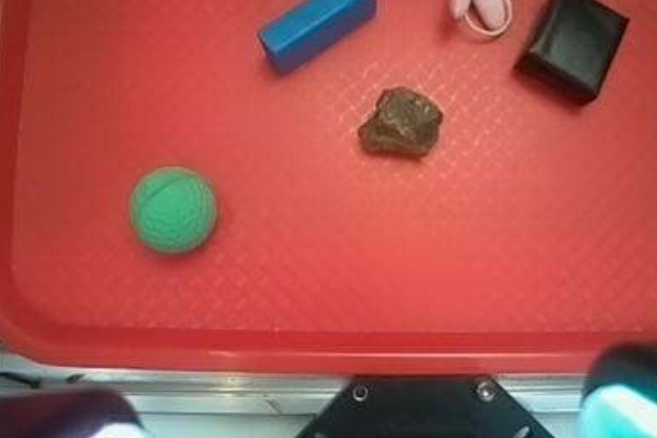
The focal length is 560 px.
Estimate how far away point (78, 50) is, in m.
0.292
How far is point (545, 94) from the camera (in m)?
0.288
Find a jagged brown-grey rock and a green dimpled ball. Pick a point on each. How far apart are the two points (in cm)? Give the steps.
Jagged brown-grey rock: pixel (399, 121), depth ≈ 26.1 cm
Green dimpled ball: pixel (174, 209), depth ≈ 25.0 cm
Gap across the image ≈ 11.0 cm
Depth gap = 26.1 - 25.0 = 1.1 cm
Straight-line distance = √(gap across the image² + depth gap²) = √(11.0² + 1.1²) = 11.1 cm
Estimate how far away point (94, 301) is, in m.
0.280
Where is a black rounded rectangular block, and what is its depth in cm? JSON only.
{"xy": [574, 41], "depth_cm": 27.2}
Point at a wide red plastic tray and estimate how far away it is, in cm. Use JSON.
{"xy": [369, 289], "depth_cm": 28.0}
